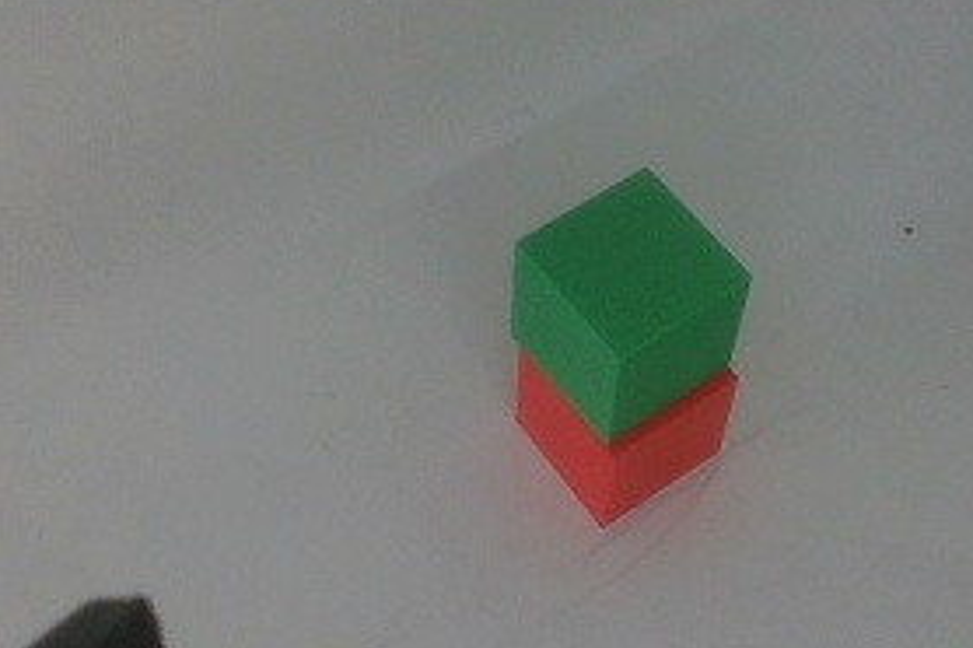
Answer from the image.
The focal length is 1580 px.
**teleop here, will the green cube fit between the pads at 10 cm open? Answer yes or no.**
Yes

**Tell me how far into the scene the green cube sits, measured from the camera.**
44.9 cm

